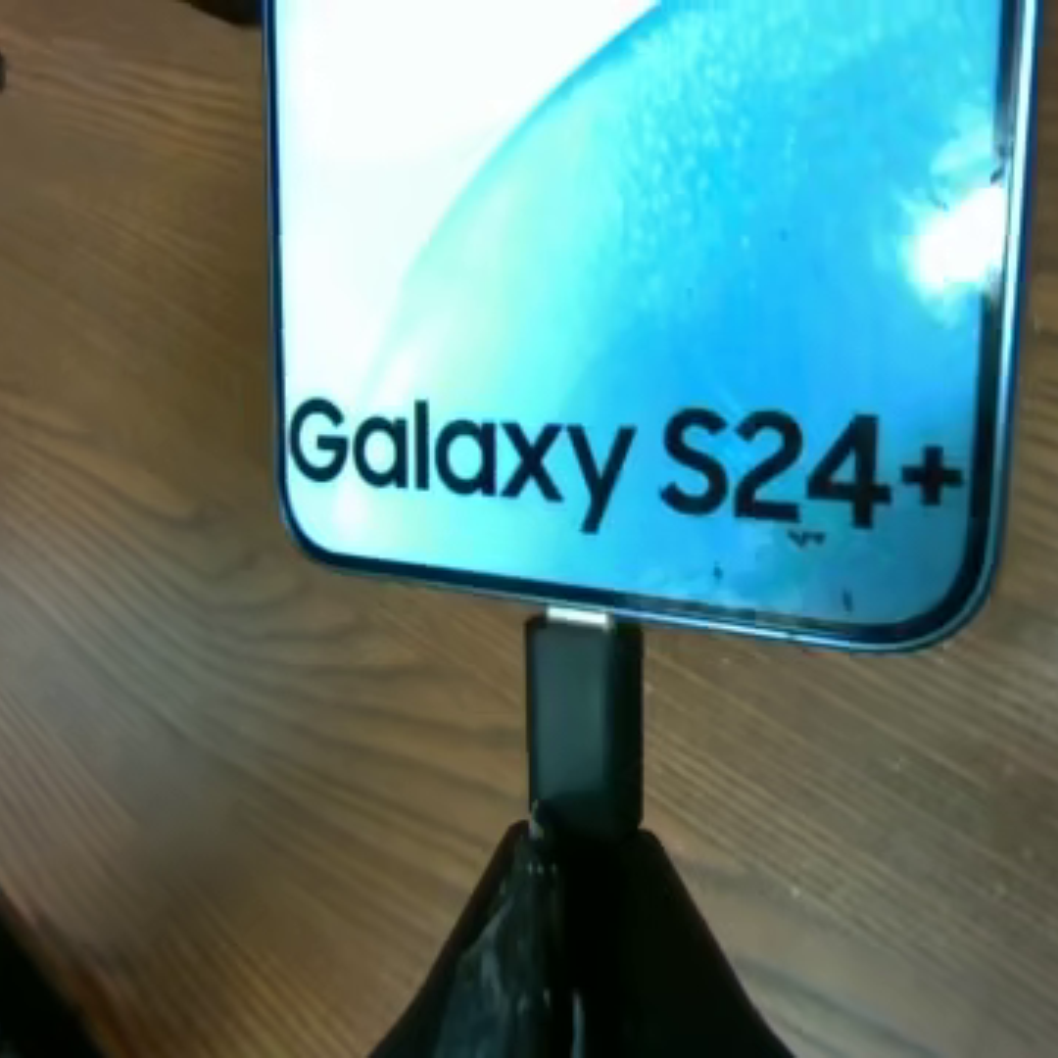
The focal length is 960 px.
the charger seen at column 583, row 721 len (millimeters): 20
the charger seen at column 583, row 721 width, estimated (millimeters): 11
